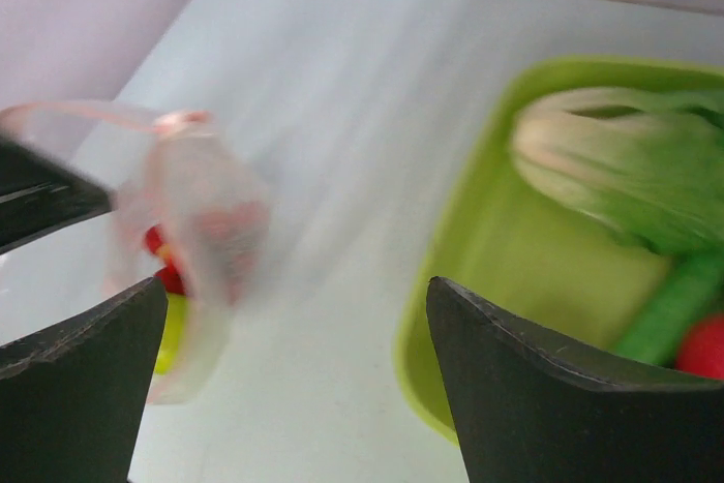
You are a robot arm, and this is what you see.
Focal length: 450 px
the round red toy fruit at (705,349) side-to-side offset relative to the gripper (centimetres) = 28 to the right
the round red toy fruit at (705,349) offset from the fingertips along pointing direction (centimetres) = 5
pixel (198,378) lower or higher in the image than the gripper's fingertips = lower
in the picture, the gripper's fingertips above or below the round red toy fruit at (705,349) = above
